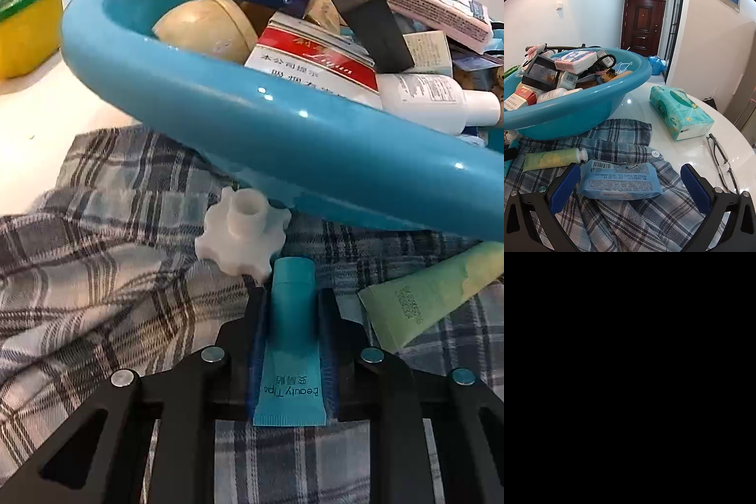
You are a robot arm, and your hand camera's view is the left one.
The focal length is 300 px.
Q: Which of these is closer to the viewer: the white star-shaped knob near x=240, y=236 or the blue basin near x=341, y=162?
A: blue basin
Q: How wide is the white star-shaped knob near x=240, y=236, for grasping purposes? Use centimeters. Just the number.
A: 3.6
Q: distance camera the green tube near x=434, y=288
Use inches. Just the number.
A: 5.1
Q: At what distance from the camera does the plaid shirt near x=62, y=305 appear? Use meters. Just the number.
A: 0.109
